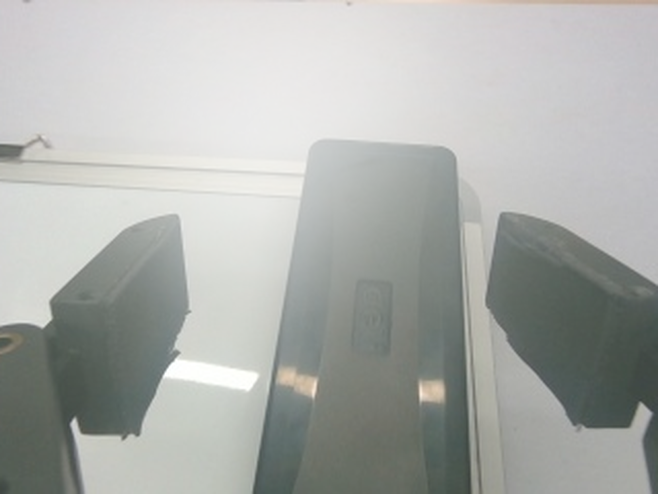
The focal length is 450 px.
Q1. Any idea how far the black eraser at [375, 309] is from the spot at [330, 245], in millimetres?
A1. 24 mm

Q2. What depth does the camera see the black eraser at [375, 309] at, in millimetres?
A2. 124 mm

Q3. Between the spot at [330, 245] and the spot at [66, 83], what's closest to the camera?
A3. The spot at [330, 245]

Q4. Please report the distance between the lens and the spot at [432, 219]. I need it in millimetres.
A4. 139 mm

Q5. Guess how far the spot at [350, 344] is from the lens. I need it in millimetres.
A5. 119 mm

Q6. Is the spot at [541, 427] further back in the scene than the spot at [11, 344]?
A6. Yes

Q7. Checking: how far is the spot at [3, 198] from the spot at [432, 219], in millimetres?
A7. 175 mm

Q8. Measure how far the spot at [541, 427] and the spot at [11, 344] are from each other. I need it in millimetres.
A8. 146 mm

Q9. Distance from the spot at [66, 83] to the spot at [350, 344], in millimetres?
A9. 213 mm

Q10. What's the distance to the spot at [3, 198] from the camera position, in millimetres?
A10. 181 mm

